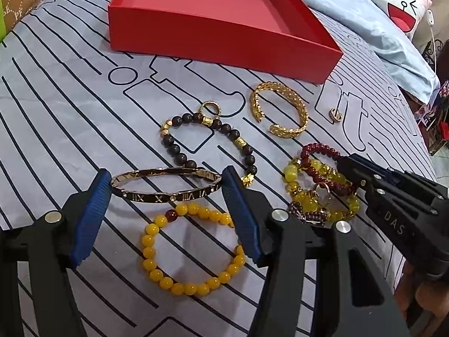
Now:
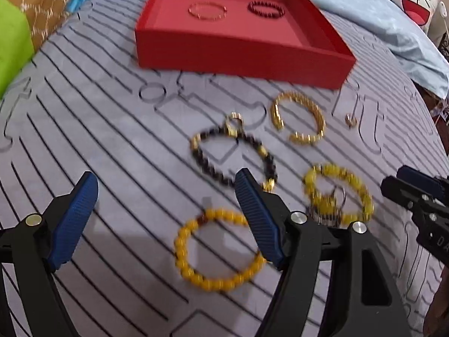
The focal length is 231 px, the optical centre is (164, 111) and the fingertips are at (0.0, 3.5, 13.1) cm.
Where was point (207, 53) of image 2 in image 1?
[183, 36]
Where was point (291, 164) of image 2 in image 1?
[270, 157]
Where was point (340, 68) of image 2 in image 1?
[325, 60]
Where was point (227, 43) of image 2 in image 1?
[205, 26]
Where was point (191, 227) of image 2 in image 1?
[160, 223]
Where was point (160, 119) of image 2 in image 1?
[130, 104]
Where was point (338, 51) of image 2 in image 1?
[324, 44]
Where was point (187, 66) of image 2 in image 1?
[162, 50]
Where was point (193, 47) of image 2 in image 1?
[168, 28]
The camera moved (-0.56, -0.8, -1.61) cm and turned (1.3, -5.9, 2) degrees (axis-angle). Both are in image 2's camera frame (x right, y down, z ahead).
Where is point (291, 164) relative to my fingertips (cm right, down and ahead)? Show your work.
Match in image 1: (270, 157)
Lens distortion: too large to triangulate
Depth ≈ 17.1 cm
Right of the camera ≈ 10.8 cm
Down from the camera ≈ 4.5 cm
Offset = (right, down, depth) − fingertips = (10.8, 4.5, 17.1) − (0.0, 3.5, 13.1) = (10.8, 1.0, 4.0) cm
Between the fingers? no
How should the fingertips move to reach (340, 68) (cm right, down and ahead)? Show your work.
Match in image 1: (325, 60)
Lens distortion: too large to triangulate
Depth ≈ 19.6 cm
Right of the camera ≈ 19.3 cm
Down from the camera ≈ -4.7 cm
Offset = (right, down, depth) − fingertips = (19.3, -4.7, 19.6) − (0.0, 3.5, 13.1) = (19.3, -8.2, 6.5) cm
Between the fingers? no
